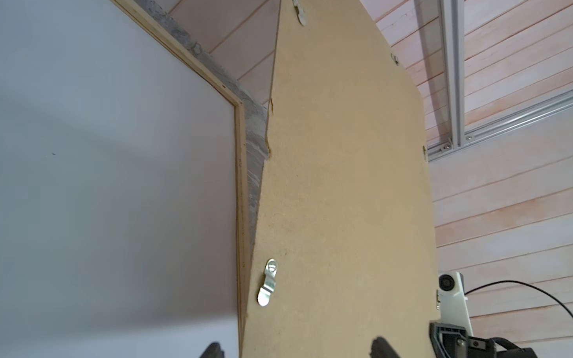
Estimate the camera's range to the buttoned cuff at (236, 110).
I'd need a view that shows the buttoned cuff, and this one doesn't.
